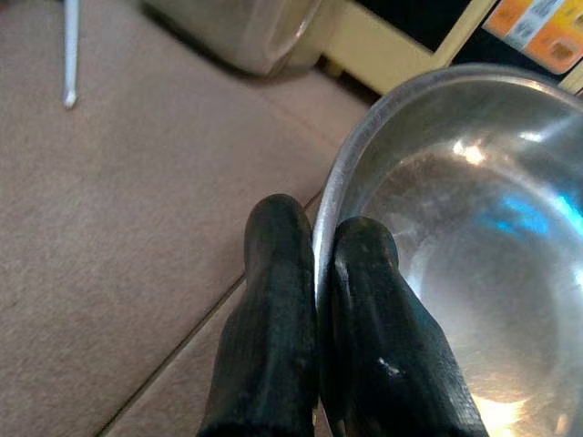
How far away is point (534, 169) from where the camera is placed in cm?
15.6

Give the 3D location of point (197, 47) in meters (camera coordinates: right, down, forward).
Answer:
(-0.061, -0.107, 0.231)

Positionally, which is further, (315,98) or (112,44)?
(315,98)

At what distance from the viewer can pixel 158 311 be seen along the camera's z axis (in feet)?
0.35

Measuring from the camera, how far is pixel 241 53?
222 millimetres

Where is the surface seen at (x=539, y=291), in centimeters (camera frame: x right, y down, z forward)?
(9.6, 2.9, 14.3)

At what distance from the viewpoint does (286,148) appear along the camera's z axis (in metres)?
0.20

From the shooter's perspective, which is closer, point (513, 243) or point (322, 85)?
point (513, 243)

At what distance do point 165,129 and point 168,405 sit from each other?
113mm

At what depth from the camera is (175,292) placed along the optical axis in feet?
0.37

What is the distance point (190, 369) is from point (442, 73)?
4.73 inches

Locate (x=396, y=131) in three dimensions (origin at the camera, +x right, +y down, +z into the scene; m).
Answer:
(0.034, -0.028, 0.121)

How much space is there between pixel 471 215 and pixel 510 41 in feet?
0.59

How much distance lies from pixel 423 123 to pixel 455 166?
2.9 centimetres

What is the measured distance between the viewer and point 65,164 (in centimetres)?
12.5

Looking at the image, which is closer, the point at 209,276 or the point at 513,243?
the point at 209,276

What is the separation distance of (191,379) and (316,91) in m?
0.22

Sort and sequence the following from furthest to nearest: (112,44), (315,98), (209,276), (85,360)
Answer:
(315,98), (112,44), (209,276), (85,360)

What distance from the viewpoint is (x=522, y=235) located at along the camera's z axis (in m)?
0.15

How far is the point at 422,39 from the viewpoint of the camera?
27.1 cm

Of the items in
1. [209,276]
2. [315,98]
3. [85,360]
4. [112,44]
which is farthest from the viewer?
[315,98]

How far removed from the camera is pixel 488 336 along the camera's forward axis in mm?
126

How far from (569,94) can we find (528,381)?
0.350 feet
